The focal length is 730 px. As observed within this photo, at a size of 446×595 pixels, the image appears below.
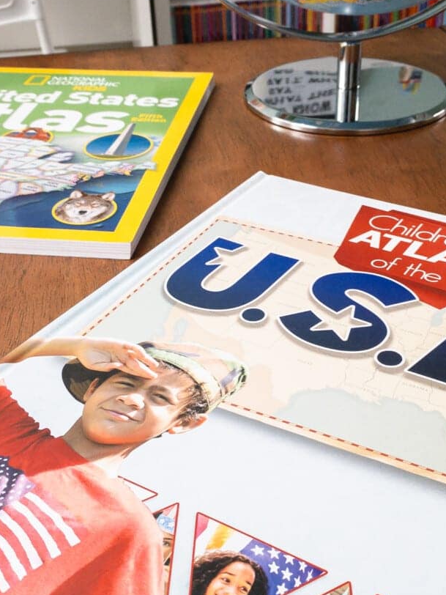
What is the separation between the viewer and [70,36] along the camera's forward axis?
2.76 meters

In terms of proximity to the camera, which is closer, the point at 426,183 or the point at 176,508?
the point at 176,508

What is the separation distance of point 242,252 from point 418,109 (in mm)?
350

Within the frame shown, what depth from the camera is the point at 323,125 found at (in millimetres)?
764

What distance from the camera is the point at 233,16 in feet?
8.18

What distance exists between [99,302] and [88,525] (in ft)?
0.66

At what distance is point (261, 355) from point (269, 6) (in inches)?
85.5

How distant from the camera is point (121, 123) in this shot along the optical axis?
761 mm

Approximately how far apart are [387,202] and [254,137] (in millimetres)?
190

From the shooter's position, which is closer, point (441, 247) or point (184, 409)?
point (184, 409)

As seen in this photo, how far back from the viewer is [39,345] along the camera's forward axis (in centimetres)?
47

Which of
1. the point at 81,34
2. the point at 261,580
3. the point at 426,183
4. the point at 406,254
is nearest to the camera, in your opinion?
the point at 261,580

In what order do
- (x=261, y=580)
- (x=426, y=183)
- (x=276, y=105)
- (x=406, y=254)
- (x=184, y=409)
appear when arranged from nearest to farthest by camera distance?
(x=261, y=580) → (x=184, y=409) → (x=406, y=254) → (x=426, y=183) → (x=276, y=105)

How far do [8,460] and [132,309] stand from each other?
15cm

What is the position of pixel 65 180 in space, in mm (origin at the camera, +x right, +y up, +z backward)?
(-139, 103, -659)

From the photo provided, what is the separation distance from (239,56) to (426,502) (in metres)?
0.76

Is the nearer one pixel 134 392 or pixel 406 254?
pixel 134 392

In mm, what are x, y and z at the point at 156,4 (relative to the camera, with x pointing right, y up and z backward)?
(-211, 929, -2405)

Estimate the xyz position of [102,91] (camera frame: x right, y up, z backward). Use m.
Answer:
(-0.14, 0.23, -0.85)

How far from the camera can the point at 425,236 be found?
1.90ft

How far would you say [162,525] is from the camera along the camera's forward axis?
337 mm

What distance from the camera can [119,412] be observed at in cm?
40

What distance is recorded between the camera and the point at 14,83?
0.88 meters
